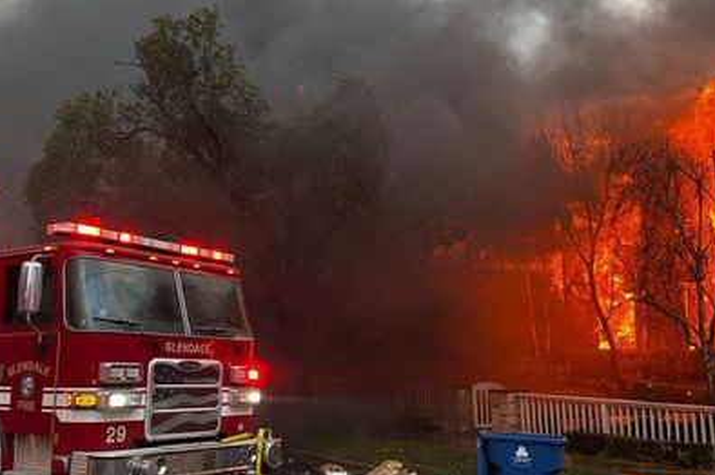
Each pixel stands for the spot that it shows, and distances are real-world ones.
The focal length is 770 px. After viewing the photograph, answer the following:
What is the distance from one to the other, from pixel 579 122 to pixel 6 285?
11.5 m

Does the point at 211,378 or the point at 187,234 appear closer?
the point at 211,378

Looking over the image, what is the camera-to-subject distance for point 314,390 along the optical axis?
1802 cm

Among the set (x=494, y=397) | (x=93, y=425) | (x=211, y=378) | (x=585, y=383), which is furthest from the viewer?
(x=585, y=383)

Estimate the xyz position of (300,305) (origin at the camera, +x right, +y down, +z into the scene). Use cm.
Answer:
(-138, 162, 1841)

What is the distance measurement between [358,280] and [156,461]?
13703mm

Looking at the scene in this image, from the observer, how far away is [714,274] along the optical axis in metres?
14.6

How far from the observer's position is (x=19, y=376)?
527cm

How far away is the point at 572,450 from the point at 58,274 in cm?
763

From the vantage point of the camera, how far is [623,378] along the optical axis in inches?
572

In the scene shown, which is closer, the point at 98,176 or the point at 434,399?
the point at 434,399

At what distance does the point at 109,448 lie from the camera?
16.5ft

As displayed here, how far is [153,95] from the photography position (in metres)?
16.6

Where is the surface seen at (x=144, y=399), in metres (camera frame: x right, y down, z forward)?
(-1.48, 1.13, 5.26)

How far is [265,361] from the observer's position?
19.2 metres

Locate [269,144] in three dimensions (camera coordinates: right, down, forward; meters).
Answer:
(-1.96, -2.07, 16.98)

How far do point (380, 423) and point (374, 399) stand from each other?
1.50m

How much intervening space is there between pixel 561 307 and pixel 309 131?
668 centimetres

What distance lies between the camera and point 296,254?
1813cm

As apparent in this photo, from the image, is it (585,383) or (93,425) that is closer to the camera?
(93,425)

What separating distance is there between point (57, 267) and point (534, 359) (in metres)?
13.5

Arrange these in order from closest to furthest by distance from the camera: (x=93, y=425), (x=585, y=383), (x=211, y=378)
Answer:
(x=93, y=425), (x=211, y=378), (x=585, y=383)

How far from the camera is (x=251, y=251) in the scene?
60.3 ft
